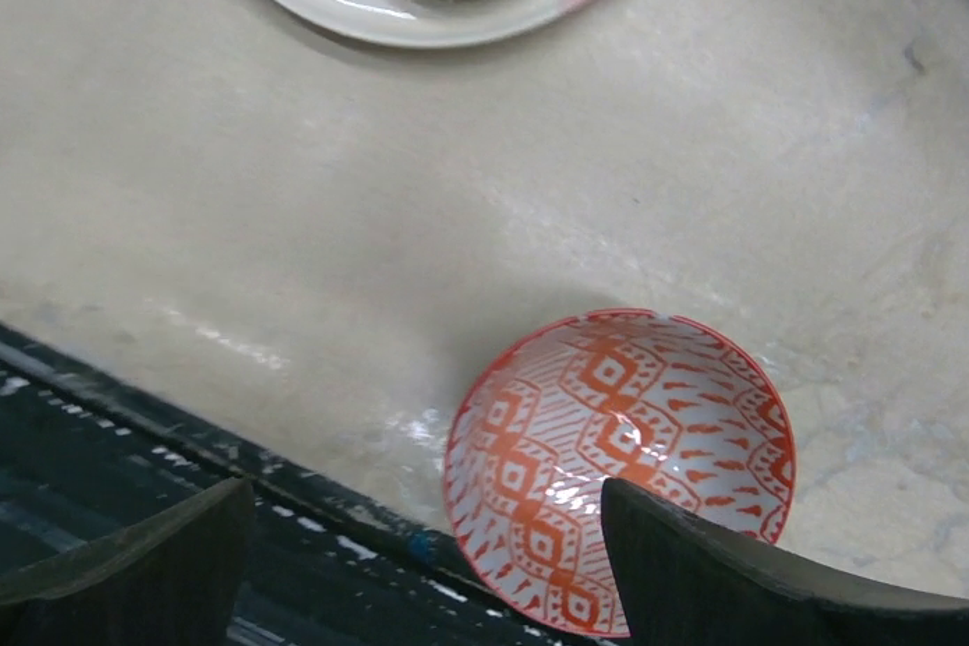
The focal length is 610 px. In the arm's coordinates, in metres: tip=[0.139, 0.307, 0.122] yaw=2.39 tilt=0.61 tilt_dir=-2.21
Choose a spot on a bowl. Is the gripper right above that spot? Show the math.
Bowl: pixel (622, 396)
Going straight down, the gripper lands at: (446, 392)
Error right in the picture ≈ 0.072 m
Error up in the picture ≈ 0.000 m
Picture right, in the arm's axes = (cos(yaw), sin(yaw)) = (cos(2.39), sin(2.39)) = (-0.731, 0.683)
Picture up, in the arm's axes = (-sin(yaw), cos(yaw)) = (-0.683, -0.731)
Move = error right · picture right + error up · picture up = 0.072 · (-0.731, 0.683) + 0.000 · (-0.683, -0.731) = (-0.053, 0.049) m
Goal = tip + move = (0.139, 0.307) + (-0.053, 0.049) = (0.086, 0.356) m
Distance to move = √((-0.053)² + 0.049²) = 0.072 m
Lined up (within 0.02 m)? 0.072 ≥ 0.02, so no
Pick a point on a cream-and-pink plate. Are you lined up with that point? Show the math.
Cream-and-pink plate: pixel (409, 31)
Going straight down, the gripper lands at: (446, 392)
Error right in the picture ≈ -0.012 m
Error up in the picture ≈ 0.139 m
Picture right, in the arm's axes = (cos(yaw), sin(yaw)) = (cos(2.39), sin(2.39)) = (-0.731, 0.683)
Picture up, in the arm's axes = (-sin(yaw), cos(yaw)) = (-0.683, -0.731)
Move = error right · picture right + error up · picture up = -0.012 · (-0.731, 0.683) + 0.139 · (-0.683, -0.731) = (-0.086, -0.110) m
Goal = tip + move = (0.139, 0.307) + (-0.086, -0.110) = (0.053, 0.197) m
Distance to move = √((-0.086)² + (-0.110)²) = 0.140 m
Lined up (within 0.02 m)? 0.140 ≥ 0.02, so no
